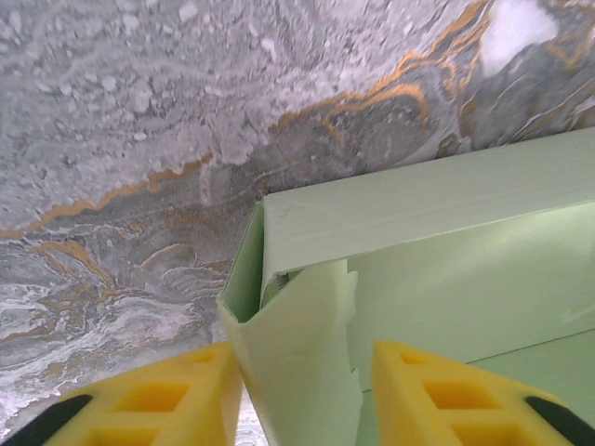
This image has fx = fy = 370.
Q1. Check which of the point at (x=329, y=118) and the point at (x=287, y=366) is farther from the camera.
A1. point at (x=329, y=118)

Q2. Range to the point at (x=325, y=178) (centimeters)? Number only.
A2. 10.6

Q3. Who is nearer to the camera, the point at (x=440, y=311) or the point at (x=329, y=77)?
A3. point at (x=329, y=77)

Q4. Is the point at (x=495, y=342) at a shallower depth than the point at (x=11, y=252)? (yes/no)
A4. No.

